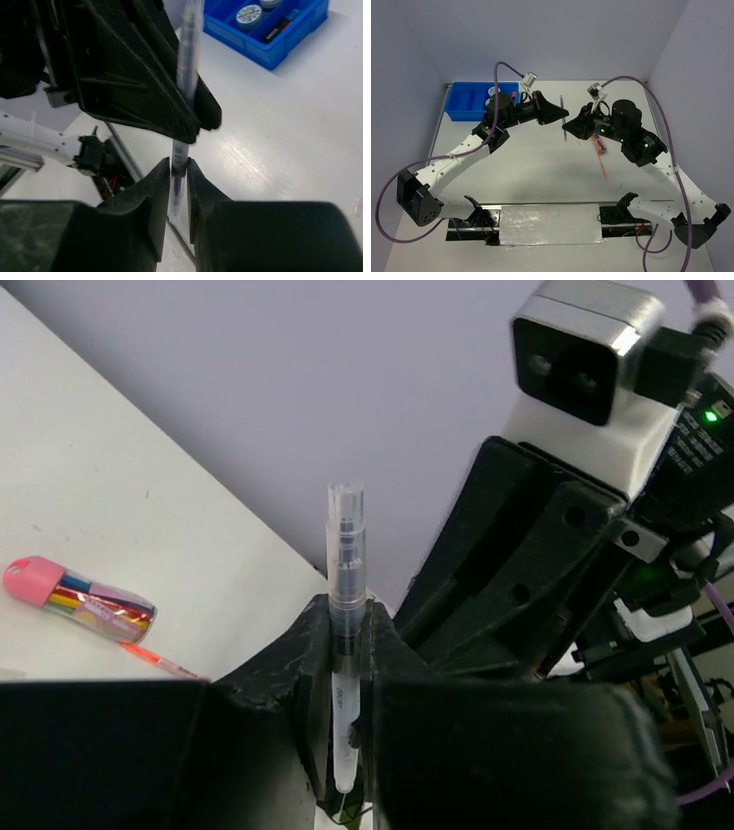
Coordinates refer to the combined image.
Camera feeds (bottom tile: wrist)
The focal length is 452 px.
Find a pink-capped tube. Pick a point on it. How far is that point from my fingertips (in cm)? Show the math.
Where the fingertips would meet: at (349, 610), depth ≈ 14.9 cm
Pink-capped tube: at (80, 598), depth ≈ 42.7 cm
Forward = object depth - fingertip depth = 42.7 - 14.9 = 27.8 cm
Right of the fingertips ≈ -26.8 cm
Down from the fingertips ≈ 2.2 cm
Distance = sqrt(forward^2 + right^2 + down^2) = sqrt(27.8^2 + (-26.8)^2 + 2.2^2) = 38.7 cm
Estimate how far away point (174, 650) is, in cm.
50.8
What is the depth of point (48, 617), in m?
0.43
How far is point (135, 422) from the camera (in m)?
0.65
